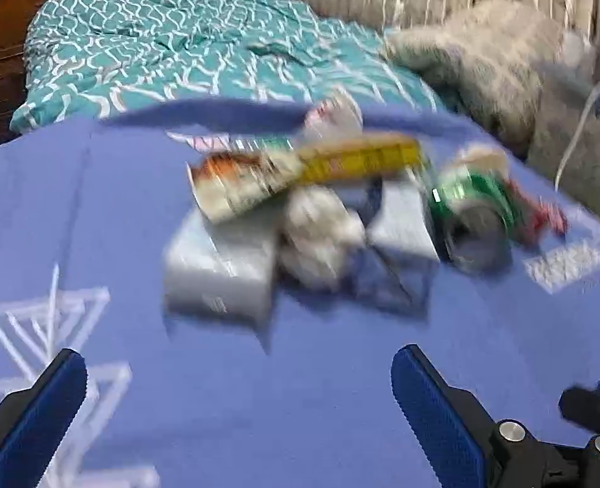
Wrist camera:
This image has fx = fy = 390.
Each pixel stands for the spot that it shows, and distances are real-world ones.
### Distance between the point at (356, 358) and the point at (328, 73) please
around 0.839 meters

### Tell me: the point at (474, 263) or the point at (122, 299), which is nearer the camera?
the point at (122, 299)

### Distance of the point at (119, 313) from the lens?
around 0.217 meters

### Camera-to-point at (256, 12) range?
around 1.732 meters

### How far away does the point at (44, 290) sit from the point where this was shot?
around 0.218 meters

